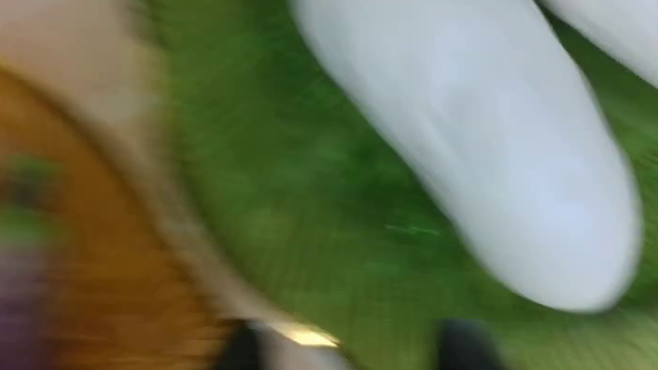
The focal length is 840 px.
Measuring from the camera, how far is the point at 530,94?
0.214 metres

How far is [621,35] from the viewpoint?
230 millimetres

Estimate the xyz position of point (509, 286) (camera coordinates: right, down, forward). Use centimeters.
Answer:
(5.1, 2.9, 24.0)

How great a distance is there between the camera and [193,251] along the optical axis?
0.247 meters

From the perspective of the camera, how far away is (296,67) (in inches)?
9.34

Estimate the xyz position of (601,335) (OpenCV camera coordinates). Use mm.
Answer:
(80, 44, 249)

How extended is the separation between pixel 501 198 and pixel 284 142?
2.45 inches

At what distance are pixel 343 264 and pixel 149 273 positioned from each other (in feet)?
0.183

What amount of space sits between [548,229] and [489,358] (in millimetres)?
130

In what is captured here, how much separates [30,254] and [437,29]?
0.410 feet

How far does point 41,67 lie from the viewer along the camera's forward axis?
238 mm

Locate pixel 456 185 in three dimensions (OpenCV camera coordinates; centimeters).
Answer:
(3.4, 0.0, 22.2)

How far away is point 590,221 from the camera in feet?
0.731

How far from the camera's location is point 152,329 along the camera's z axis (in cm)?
24.5

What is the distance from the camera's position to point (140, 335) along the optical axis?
245 millimetres

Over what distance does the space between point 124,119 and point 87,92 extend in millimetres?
13

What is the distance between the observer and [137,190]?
0.796 feet

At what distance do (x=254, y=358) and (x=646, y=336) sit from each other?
7.06 inches
